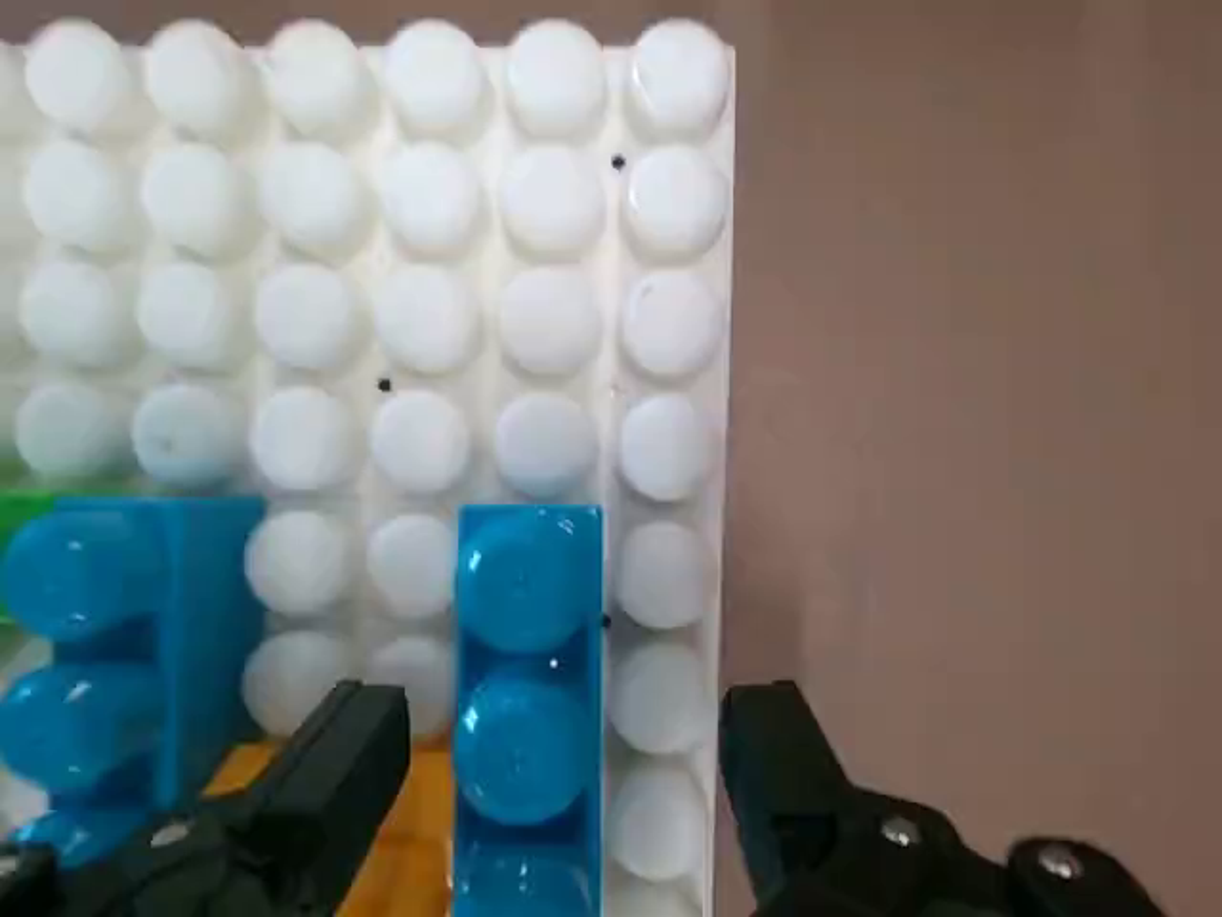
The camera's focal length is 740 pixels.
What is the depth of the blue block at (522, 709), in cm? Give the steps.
Physical size ≈ 2.8 cm
Opposite edges: (457, 709), (602, 711)
Size in the image = √((602 - 457)² + (711 - 709)²) = 145 px
Depth = focal length · physical size / size in the image = 740 · 2.8 / 145 = 14.3 cm
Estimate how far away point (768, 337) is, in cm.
22.0
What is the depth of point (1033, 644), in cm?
21.7
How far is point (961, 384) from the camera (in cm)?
21.8
